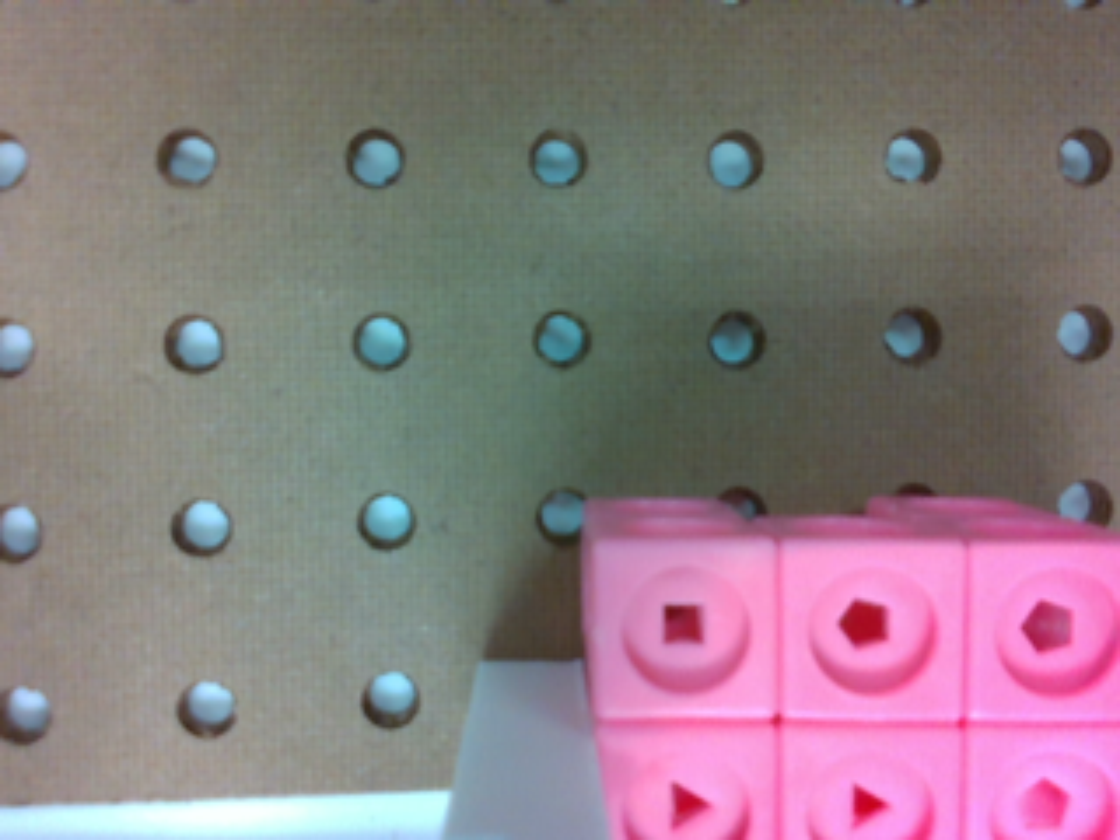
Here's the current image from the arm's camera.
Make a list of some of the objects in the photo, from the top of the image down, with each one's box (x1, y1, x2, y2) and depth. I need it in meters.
1. brown pegboard: [0, 0, 1120, 802], 0.149 m
2. pink plastic cube: [780, 724, 962, 840], 0.116 m

